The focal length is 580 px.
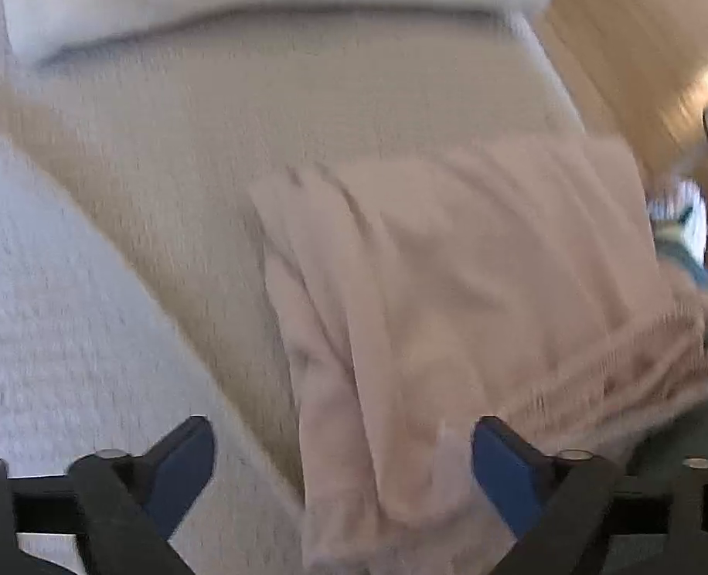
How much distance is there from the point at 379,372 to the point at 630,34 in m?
1.504

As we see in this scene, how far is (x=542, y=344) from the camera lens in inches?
10.03

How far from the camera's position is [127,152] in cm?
25.5

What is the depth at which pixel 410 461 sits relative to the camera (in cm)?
21.2

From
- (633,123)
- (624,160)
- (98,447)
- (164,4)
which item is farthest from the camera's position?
(633,123)

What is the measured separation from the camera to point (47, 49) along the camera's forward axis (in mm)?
249

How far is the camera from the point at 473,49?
0.341 meters

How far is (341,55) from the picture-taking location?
12.11 inches

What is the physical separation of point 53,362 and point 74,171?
91 millimetres

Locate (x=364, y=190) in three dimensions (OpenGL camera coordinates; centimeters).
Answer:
(0.5, 4.3, -25.7)

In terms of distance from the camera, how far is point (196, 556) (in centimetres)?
19.5

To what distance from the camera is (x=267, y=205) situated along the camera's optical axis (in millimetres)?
244

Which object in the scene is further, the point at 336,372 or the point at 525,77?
the point at 525,77

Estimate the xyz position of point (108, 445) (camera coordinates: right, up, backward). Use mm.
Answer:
(-95, -61, -205)

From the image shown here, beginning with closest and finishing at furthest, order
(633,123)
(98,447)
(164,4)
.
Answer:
(98,447), (164,4), (633,123)

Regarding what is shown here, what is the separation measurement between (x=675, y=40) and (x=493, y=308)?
65.24 inches

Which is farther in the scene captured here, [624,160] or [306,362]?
[624,160]

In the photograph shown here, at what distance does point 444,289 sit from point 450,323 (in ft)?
0.051

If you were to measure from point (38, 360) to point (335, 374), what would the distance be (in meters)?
0.122

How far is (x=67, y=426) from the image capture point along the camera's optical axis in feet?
0.671

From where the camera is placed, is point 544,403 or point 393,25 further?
point 393,25

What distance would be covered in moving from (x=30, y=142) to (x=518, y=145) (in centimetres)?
24.9

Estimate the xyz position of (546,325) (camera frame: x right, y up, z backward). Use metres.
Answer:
(0.089, -0.017, -0.260)
